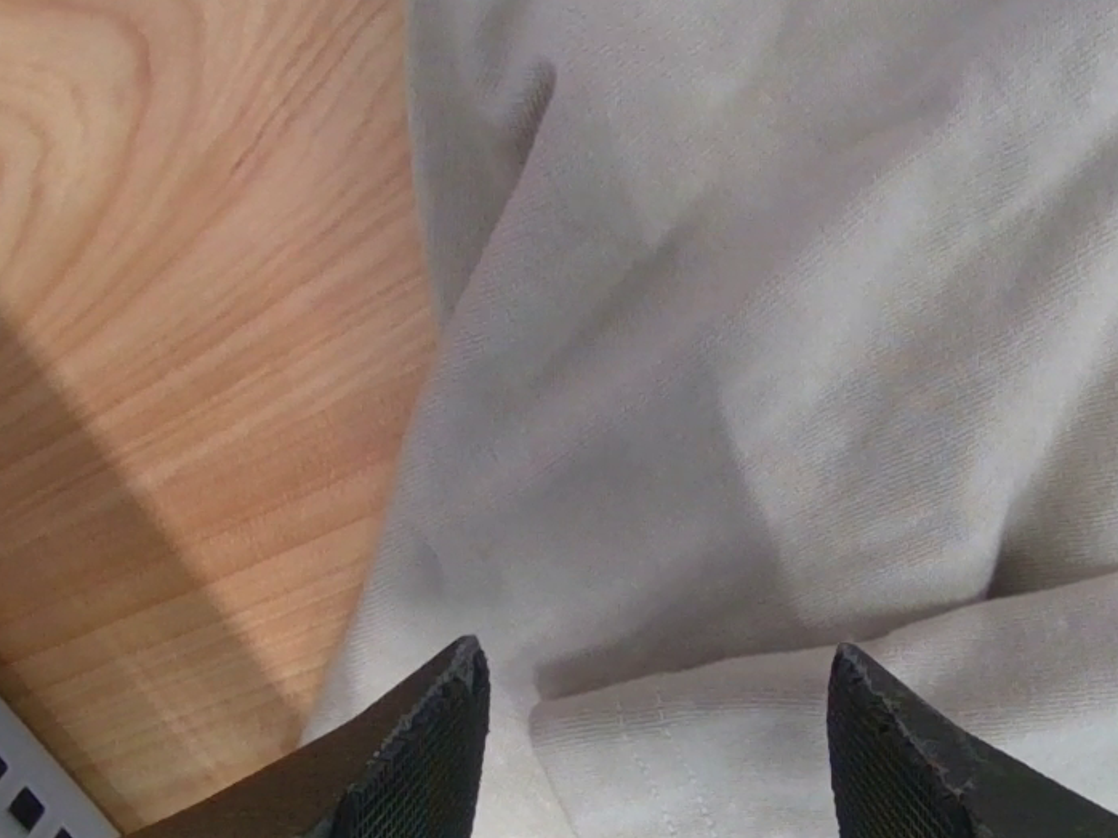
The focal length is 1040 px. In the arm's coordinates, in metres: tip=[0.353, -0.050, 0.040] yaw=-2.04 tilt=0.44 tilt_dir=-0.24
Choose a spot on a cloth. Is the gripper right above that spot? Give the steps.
Cloth: at (1054, 297)
Going straight down, the gripper lands at: (671, 596)
Gap right in the image ≈ 0.052 m
Gap up in the image ≈ 0.050 m
Image right, in the arm's axes = (cos(yaw), sin(yaw)) = (cos(-2.04), sin(-2.04)) = (-0.452, -0.892)
Image up, in the arm's axes = (-sin(yaw), cos(yaw)) = (0.892, -0.452)
Move = gap right × image right + gap up × image up = 0.052 × (-0.452, -0.892) + 0.050 × (0.892, -0.452) = (0.021, -0.069) m
New position = tip + move = (0.353, -0.050) + (0.021, -0.069) = (0.374, -0.119) m
Distance to move = √(0.021² + (-0.069)²) = 0.072 m
Lined up (within 0.02 m)? 0.072 ≥ 0.02, so no
